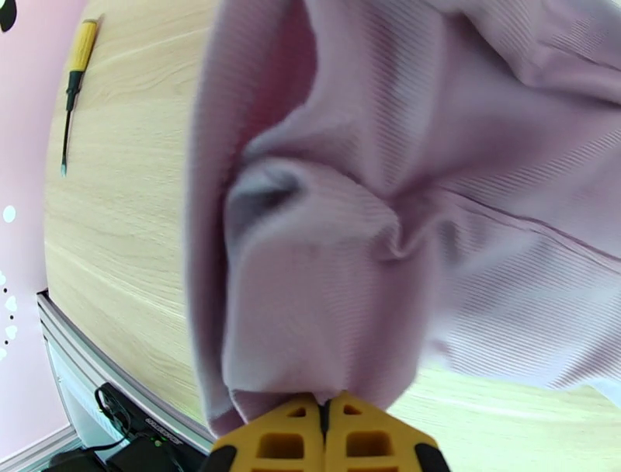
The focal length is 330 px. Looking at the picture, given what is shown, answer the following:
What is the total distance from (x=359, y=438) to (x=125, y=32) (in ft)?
1.015

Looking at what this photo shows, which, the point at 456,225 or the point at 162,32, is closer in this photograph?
the point at 456,225

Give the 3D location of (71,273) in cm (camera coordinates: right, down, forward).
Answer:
(-25.8, 2.9, 25.4)

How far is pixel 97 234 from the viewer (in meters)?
0.221

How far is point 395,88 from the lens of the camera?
0.115m

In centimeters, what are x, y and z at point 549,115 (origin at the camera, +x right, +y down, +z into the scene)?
(9.4, -5.3, 10.0)

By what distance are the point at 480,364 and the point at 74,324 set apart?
38.0cm

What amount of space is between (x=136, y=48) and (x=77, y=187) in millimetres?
136

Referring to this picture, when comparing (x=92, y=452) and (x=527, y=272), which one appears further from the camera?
(x=92, y=452)

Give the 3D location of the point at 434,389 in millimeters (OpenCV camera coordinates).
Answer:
(54, 70, 141)

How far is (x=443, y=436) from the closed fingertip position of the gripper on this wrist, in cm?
9.7

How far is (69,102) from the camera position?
21.2 cm

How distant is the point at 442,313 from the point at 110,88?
28.1cm

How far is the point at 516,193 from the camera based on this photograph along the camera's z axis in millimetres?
111

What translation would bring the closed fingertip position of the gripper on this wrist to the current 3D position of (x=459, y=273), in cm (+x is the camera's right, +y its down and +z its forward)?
(5.4, -3.7, 3.6)

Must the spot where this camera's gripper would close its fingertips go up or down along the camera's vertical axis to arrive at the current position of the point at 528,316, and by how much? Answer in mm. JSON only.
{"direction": "up", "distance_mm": 18}

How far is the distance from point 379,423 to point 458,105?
11.6 centimetres

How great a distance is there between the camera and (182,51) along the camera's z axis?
166mm

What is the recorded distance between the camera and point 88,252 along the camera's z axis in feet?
0.762

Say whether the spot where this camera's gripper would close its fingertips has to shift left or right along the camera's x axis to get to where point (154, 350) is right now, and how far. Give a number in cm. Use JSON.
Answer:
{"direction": "left", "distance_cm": 13.0}

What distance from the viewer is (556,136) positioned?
0.329 ft

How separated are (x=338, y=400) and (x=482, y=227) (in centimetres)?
8.4

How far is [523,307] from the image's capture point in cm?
11.9

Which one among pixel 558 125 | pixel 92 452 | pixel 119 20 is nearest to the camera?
pixel 558 125

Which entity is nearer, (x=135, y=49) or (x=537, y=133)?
(x=537, y=133)

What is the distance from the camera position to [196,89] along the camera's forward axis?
6.51 inches

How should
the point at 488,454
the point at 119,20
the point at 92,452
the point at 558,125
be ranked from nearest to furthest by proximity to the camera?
1. the point at 558,125
2. the point at 488,454
3. the point at 92,452
4. the point at 119,20
